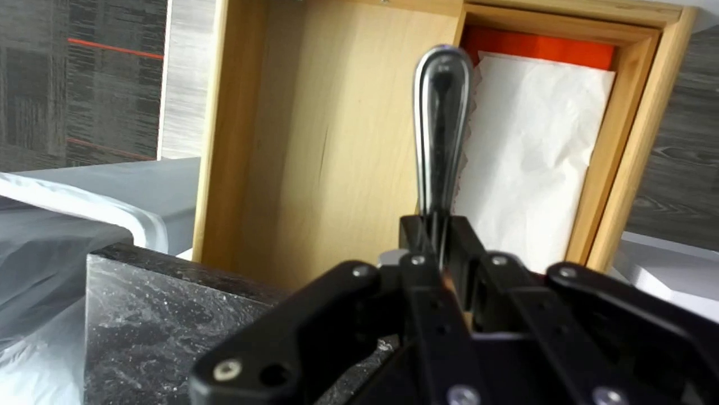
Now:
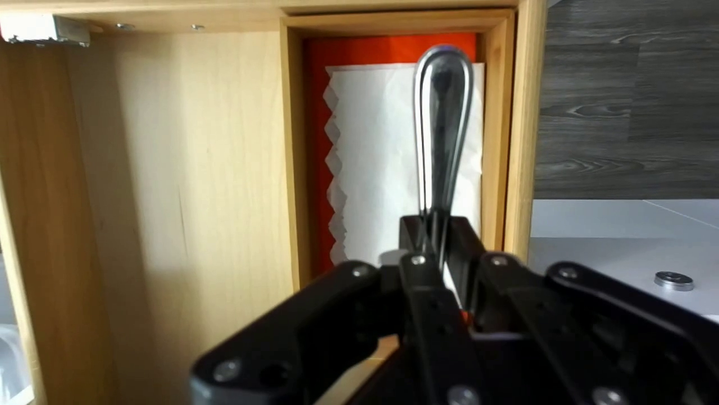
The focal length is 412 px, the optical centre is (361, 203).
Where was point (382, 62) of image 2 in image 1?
[526, 55]
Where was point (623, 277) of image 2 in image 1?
[697, 278]
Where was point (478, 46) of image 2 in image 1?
[614, 57]
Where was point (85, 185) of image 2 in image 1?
[255, 109]
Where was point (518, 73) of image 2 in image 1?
[650, 83]
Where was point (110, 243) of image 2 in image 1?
[261, 161]
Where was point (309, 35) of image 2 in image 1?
[472, 23]
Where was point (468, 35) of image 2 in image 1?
[607, 46]
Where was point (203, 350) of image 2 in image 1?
[309, 265]
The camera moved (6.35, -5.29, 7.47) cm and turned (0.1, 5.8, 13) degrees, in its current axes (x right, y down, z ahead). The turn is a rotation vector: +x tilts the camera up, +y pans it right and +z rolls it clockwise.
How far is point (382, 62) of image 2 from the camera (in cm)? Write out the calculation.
Same point in image 1: (526, 55)
Lens distortion: small
With the camera's turn undone = (526, 55) rotated by (-0.1, -5.8, -13) degrees = (444, 33)
Shift in x = 444 - 382 = 62 px
Pixels from centre = 444 - 361 = 83 px
Depth = (focal length * move right - pixels from centre * move ahead) / shift = (412 * 6.35 - 83 * 7.47) / 62 = (2616.2 - 620.01) / 62 = 1996.19 / 62 = 32.2 cm
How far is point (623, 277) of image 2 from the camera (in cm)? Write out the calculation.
Same point in image 1: (697, 278)
Lens distortion: small
With the camera's turn undone = (697, 278) rotated by (-0.1, -5.8, -13) degrees = (640, 206)
Shift in y = 206 - 277 = -71 px
Pixels from centre = 206 - 203 = 3 px
Depth = (focal length * move down - pixels from centre * move ahead) / shift = (412 * (-5.29) - 3 * 7.47) / (-71) = (-2179.48 - 22.41) / (-71) = -2201.89 / (-71) = 31.0 cm
